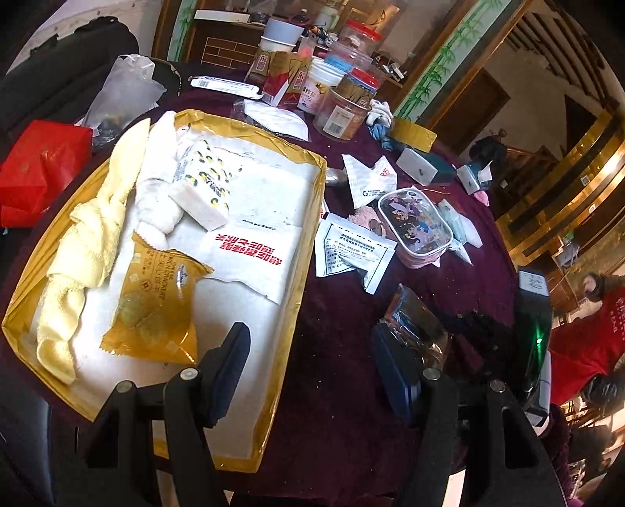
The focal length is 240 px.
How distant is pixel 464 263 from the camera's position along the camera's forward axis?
14.08 inches

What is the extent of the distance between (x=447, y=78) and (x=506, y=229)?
5.129ft

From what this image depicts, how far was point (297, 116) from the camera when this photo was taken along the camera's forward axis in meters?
0.375

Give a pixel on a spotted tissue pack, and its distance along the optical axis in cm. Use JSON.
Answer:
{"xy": [203, 183], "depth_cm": 16.3}

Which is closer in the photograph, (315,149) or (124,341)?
(124,341)

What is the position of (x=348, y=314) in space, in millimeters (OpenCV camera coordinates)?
(35, 46, 211)

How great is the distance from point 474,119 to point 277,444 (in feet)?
16.483

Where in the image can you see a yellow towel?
(90,234)

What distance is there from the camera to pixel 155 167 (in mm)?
150

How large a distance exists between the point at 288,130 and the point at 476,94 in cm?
464.3

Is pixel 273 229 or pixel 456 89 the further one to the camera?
pixel 456 89

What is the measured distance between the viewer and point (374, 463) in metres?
0.145

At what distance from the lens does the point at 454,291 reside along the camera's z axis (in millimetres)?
303

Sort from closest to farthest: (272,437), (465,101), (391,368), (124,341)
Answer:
(391,368), (124,341), (272,437), (465,101)

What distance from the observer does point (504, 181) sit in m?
2.360

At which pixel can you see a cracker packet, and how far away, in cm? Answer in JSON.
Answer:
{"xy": [156, 308], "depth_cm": 11.7}

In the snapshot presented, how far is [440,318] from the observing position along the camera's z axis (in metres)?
0.229

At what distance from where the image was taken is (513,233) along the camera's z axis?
1633 millimetres

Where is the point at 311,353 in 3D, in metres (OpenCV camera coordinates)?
(0.002, 0.071, 0.180)

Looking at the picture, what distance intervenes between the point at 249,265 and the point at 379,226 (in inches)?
5.90

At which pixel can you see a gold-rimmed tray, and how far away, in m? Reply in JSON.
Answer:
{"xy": [309, 218], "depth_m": 0.220}
